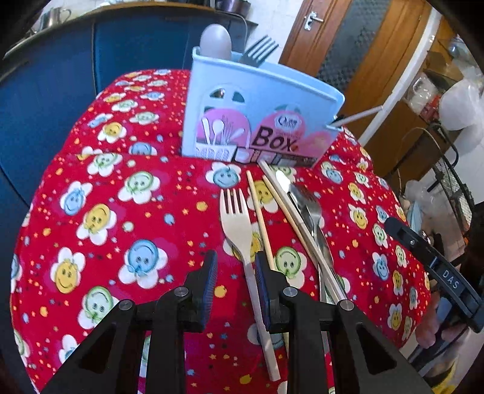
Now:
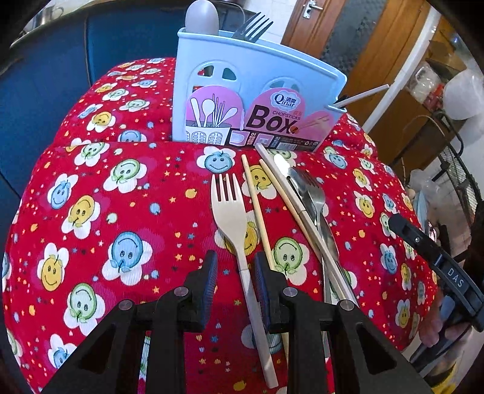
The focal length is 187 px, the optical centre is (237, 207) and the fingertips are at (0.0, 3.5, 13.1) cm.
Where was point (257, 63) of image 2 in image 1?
[264, 88]
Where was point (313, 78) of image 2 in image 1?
[314, 101]
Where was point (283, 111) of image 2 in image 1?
[285, 132]
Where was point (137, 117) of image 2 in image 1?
[147, 130]
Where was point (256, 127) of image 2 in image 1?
[260, 145]
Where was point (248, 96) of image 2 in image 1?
[254, 117]
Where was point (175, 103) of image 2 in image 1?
[187, 122]
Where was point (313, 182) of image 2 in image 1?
[311, 197]
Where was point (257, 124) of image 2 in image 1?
[262, 143]
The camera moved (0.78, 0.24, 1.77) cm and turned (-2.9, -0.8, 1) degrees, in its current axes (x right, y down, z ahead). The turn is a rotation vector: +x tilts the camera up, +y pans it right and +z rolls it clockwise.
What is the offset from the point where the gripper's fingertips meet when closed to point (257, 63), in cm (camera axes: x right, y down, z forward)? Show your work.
In image 1: (264, 88)
Lens distortion: too large to triangulate
Depth ≈ 11.3 cm
Right of the camera ≈ 1.5 cm
Down from the camera ≈ -11.2 cm
Offset = (right, down, depth) - fingertips = (1.5, -11.2, 11.3) - (0.0, 3.5, 13.1) = (1.5, -14.7, -1.8) cm
Is that point where the fingertips would close? no
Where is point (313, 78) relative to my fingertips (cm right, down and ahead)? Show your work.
In image 1: (314, 101)
Lens distortion: too large to triangulate
Depth ≈ 12.6 cm
Right of the camera ≈ 6.7 cm
Down from the camera ≈ -11.4 cm
Offset = (right, down, depth) - fingertips = (6.7, -11.4, 12.6) - (0.0, 3.5, 13.1) = (6.7, -14.9, -0.5) cm
Is that point where the fingertips would close? no
